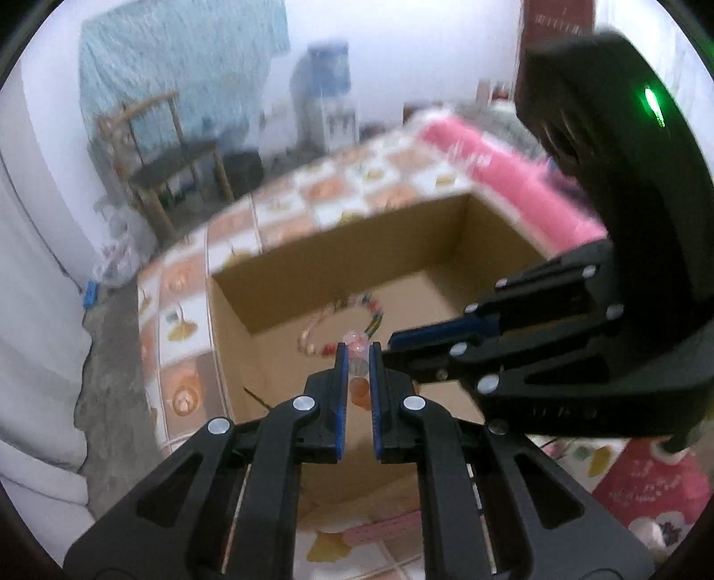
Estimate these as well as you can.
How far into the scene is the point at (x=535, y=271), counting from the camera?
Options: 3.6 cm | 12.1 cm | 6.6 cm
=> 12.1 cm
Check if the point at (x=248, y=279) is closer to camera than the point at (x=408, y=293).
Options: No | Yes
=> Yes
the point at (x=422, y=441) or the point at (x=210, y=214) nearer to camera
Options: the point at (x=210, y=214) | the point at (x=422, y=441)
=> the point at (x=422, y=441)
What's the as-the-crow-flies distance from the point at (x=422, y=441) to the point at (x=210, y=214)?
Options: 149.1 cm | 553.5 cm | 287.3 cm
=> 149.1 cm
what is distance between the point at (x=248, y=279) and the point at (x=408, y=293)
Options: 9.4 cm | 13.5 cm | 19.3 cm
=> 19.3 cm
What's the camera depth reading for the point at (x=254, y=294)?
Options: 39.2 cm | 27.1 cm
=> 27.1 cm
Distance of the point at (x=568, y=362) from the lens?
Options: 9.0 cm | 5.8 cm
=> 5.8 cm
